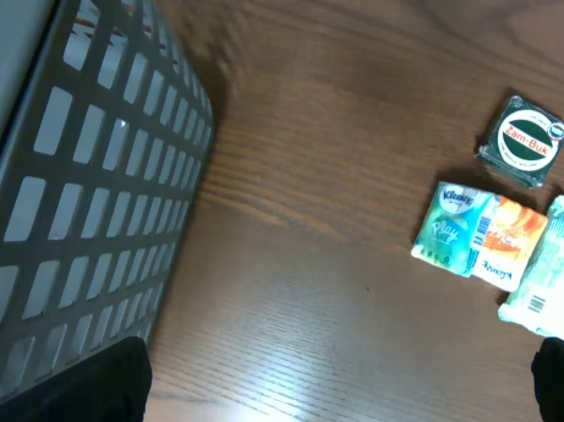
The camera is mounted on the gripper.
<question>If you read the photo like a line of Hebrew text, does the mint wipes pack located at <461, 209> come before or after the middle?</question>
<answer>before</answer>
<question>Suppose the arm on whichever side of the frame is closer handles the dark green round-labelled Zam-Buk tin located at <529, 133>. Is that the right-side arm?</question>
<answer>yes</answer>
